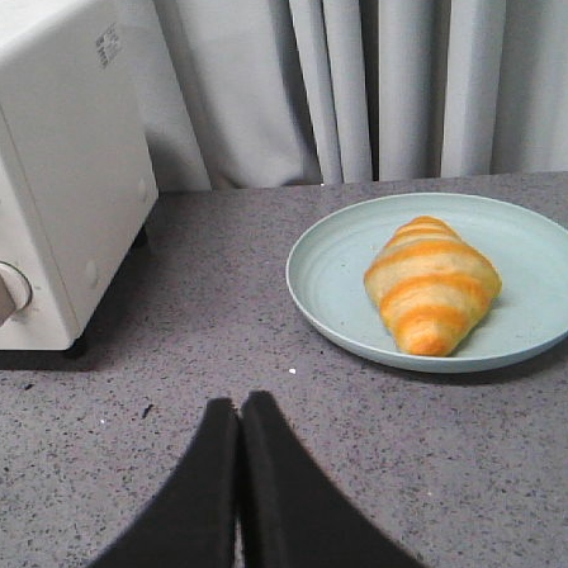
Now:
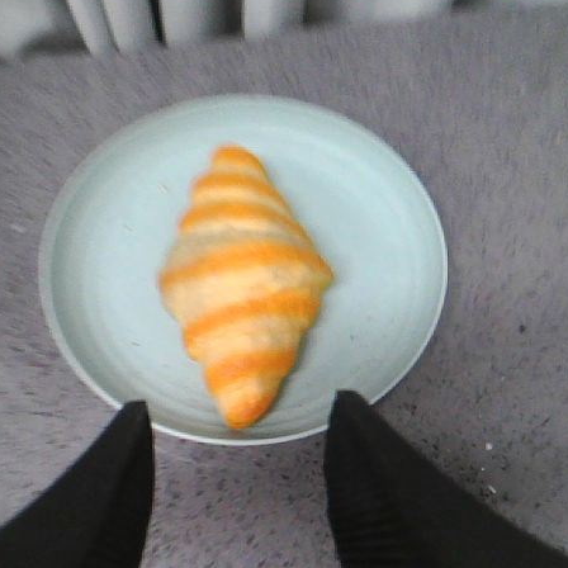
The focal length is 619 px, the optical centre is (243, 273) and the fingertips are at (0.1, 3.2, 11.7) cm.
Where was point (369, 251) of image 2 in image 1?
[535, 286]
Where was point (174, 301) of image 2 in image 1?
[375, 282]
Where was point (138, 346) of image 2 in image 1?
[344, 325]
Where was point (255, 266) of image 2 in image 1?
[438, 253]
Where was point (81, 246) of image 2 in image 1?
[309, 270]
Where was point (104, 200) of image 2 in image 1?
[329, 247]
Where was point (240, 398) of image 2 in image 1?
[421, 336]
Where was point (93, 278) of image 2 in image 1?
[316, 285]
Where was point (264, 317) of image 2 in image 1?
[443, 287]
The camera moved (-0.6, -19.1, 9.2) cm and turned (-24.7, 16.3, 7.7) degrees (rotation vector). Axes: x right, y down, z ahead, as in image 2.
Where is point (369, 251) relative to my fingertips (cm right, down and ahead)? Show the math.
Match in image 1: (535, 286)
Lens distortion: small
Without the rotation = (535, 286) rotated by (24.7, -16.3, -7.7) degrees = (337, -15)
Disparity in y = -15 − 251 = -266 px
Pixels from centre = -15 − 273 = -288 px
Depth = (focal length × move down − pixels from centre × move ahead) ÷ disparity = (619 × (-19.1) − (-288) × 9.2) ÷ (-266) = (-11822.9 − (-2649.6)) ÷ (-266) = -9173.3 ÷ (-266) = 34.5 cm
Right of the camera = (x − centre x) × depth ÷ focal length = (369 − 243) × 34.5 ÷ 619 = 7.0 cm
Down from the camera = (y − centre y) × depth ÷ focal length = (251 − 273) × 34.5 ÷ 619 = -1.2 cm
Offset = (right, down, depth) − fingertips = (7.0, -1.2, 34.5) − (0.1, 3.2, 11.7) = (6.9, -4.4, 22.8) cm
Is that point where the fingertips would close? no
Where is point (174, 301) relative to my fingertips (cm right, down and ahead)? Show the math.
Match in image 1: (375, 282)
Lens distortion: small
Without the rotation = (375, 282) rotated by (24.7, -16.3, -7.7) degrees = (179, -7)
Disparity in y = -7 − 301 = -308 px
Pixels from centre = -7 − 273 = -280 px
Depth = (focal length × move down − pixels from centre × move ahead) ÷ disparity = (619 × (-19.1) − (-280) × 9.2) ÷ (-308) = (-11822.9 − (-2576)) ÷ (-308) = -9246.9 ÷ (-308) = 30.0 cm
Right of the camera = (x − centre x) × depth ÷ focal length = (174 − 243) × 30.0 ÷ 619 = -3.3 cm
Down from the camera = (y − centre y) × depth ÷ focal length = (301 − 273) × 30.0 ÷ 619 = 1.4 cm
Offset = (right, down, depth) − fingertips = (-3.3, 1.4, 30.0) − (0.1, 3.2, 11.7) = (-3.4, -1.8, 18.3) cm
Is that point where the fingertips would close? no
